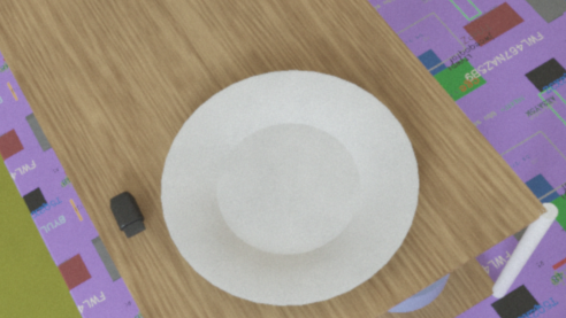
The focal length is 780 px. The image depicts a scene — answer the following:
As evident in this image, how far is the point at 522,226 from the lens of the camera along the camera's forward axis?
582 millimetres

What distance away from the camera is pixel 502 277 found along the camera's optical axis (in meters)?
0.724

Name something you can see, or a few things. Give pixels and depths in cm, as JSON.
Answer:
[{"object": "plate", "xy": [290, 187], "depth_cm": 60.5}, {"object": "plug", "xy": [127, 214], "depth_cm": 59.7}]

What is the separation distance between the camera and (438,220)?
0.588 meters

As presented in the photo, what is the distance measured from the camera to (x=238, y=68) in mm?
660

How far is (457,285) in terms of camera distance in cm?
77.2

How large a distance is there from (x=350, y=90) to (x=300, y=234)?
0.404ft

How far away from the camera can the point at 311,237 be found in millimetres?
586

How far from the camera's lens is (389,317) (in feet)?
2.502

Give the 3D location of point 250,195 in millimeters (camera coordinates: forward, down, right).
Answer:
(604, 28, -25)

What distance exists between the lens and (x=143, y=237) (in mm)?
600

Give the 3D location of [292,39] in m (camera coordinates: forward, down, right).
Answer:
(0.668, -0.100, 0.008)

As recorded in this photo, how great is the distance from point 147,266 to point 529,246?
0.985ft
